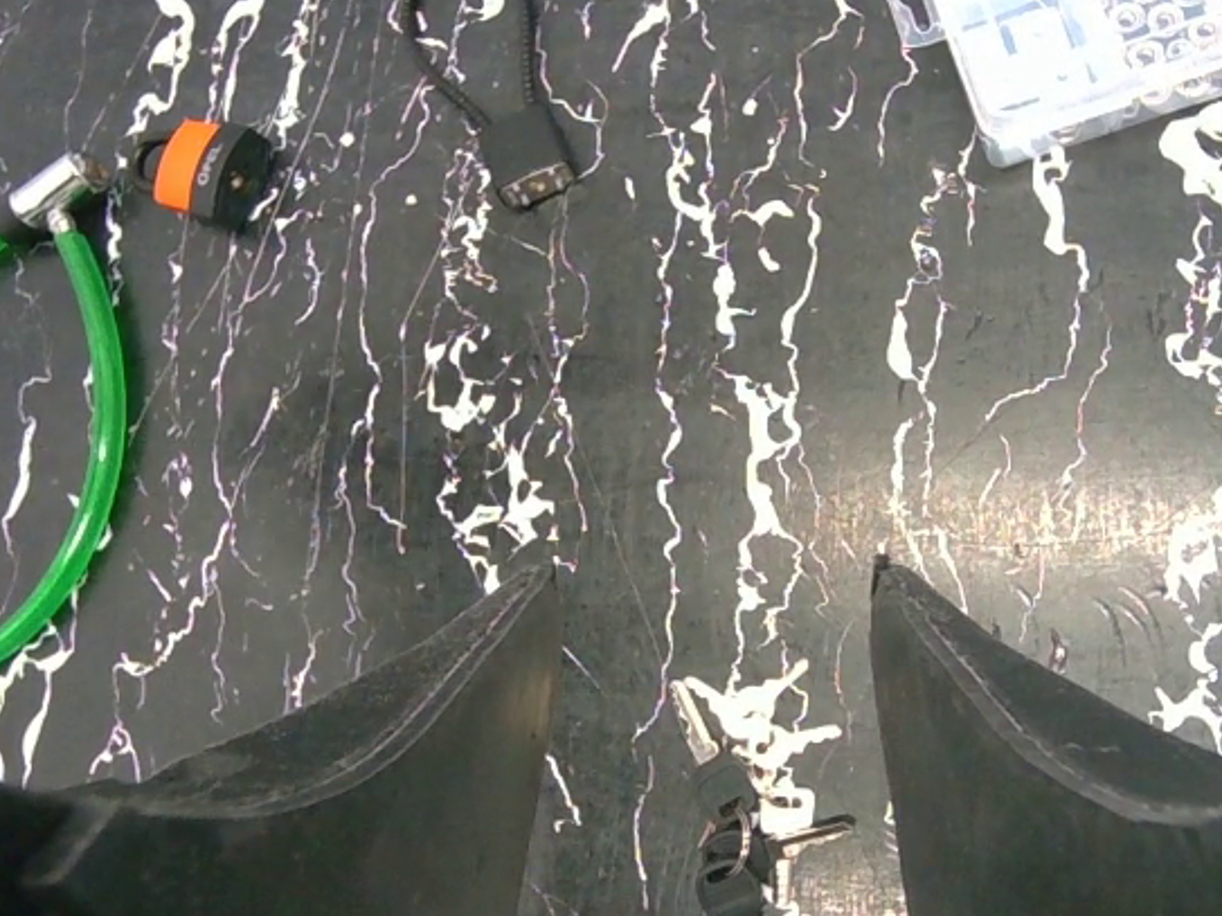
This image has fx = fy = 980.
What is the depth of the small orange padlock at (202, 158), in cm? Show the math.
Actual size ≈ 4.3 cm
Opposite edges: (185, 211), (215, 121)
Size in pixels = √((215 − 185)² + (211 − 121)²) = 95 px
Depth = focal length × actual size ÷ size in pixels = 980 × 4.3 ÷ 95 = 44.4 cm
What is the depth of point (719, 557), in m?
0.371
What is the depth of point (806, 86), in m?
0.397
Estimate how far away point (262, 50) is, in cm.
46.7
